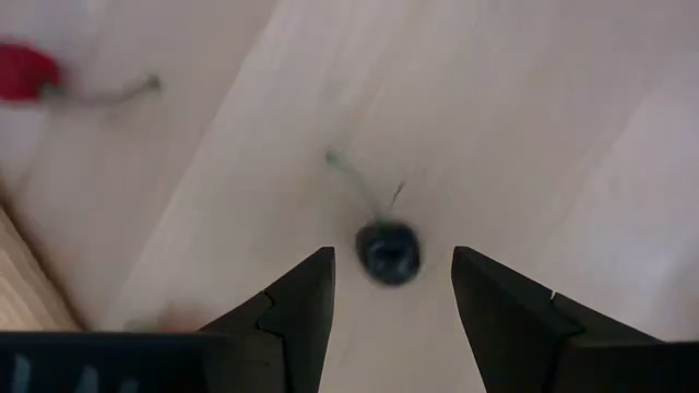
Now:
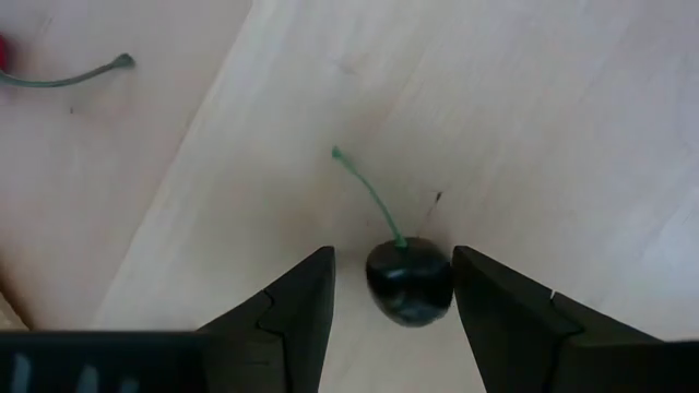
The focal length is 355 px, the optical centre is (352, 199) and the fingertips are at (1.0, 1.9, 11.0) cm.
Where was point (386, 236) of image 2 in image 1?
[367, 218]
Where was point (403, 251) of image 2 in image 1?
[381, 227]
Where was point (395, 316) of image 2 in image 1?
[378, 280]
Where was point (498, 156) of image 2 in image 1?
[453, 148]
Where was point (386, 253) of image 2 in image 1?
[367, 230]
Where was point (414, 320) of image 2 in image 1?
[392, 282]
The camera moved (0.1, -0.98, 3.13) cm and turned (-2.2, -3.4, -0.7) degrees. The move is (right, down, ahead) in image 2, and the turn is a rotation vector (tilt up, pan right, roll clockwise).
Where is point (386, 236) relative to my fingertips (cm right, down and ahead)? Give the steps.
Match in image 1: (367, 218)
Lens distortion: small
With the camera's turn undone = (367, 218) rotated by (2.2, 3.4, 0.7) degrees = (388, 205)
Shift in y = 205 - 236 = -31 px
Pixels from centre = 205 - 199 = 6 px
Depth = (focal length · move down - pixels from centre · move ahead) / shift = (355 · (-0.98) - 6 · 3.13) / (-31) = (-347.9 - 18.78) / (-31) = -366.68 / (-31) = 11.8 cm
Right of the camera = (x - centre x) · depth / focal length = (386 - 352) · 11.8 / 355 = 1.1 cm
Down from the camera = (y - centre y) · depth / focal length = (236 - 199) · 11.8 / 355 = 1.2 cm
Offset = (right, down, depth) - fingertips = (1.1, 1.2, 11.8) - (1.0, 1.9, 11.0) = (0.1, -0.7, 0.8) cm
Between the fingers? maybe
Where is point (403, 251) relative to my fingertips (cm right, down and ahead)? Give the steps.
Match in image 1: (381, 227)
Lens distortion: small
With the camera's turn undone = (381, 227) rotated by (2.2, 3.4, 0.7) degrees = (402, 214)
Shift in y = 214 - 251 = -37 px
Pixels from centre = 214 - 199 = 15 px
Depth = (focal length · move down - pixels from centre · move ahead) / shift = (355 · (-0.98) - 15 · 3.13) / (-37) = (-347.9 - 46.95) / (-37) = -394.85 / (-37) = 10.7 cm
Right of the camera = (x - centre x) · depth / focal length = (403 - 352) · 10.7 / 355 = 1.5 cm
Down from the camera = (y - centre y) · depth / focal length = (251 - 199) · 10.7 / 355 = 1.6 cm
Offset = (right, down, depth) - fingertips = (1.5, 1.6, 10.7) - (1.0, 1.9, 11.0) = (0.5, -0.3, -0.3) cm
Between the fingers? yes
